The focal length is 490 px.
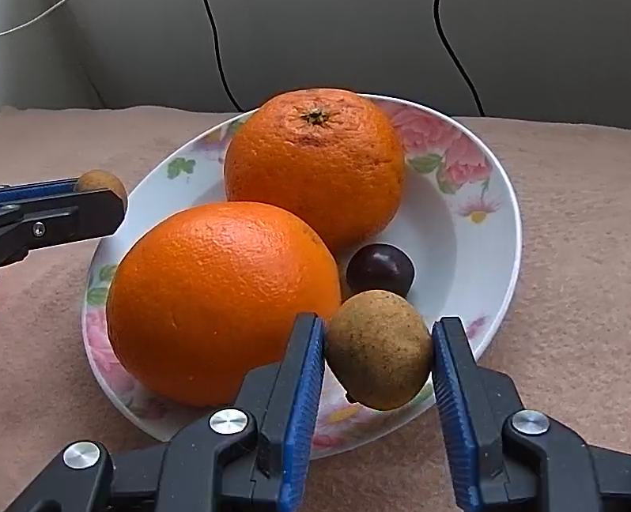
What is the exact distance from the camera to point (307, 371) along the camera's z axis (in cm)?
10.0

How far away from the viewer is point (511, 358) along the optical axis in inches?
6.31

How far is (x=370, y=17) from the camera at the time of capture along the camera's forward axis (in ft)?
1.18

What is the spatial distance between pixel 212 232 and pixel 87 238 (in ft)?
0.24

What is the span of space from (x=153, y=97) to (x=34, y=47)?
18.0 cm

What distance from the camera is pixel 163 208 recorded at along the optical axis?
229 mm

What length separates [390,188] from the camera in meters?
0.18

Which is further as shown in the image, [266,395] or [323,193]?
[323,193]

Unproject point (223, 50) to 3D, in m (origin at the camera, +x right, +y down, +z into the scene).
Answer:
(-0.094, -0.198, 0.441)

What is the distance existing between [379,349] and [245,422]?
0.126 ft

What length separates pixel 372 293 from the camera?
0.395 feet

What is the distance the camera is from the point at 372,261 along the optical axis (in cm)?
17.4

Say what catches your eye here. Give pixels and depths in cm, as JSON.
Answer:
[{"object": "white flowered plate", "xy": [478, 214], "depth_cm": 17.3}, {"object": "dark plum", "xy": [382, 266], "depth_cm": 17.3}]

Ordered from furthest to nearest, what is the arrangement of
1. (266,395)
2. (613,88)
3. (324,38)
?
1. (324,38)
2. (613,88)
3. (266,395)

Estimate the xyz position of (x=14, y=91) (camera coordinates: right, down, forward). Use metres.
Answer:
(-0.376, -0.188, 0.490)

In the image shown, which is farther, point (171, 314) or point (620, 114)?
point (620, 114)

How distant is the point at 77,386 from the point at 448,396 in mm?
180

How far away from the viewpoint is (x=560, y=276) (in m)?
0.17
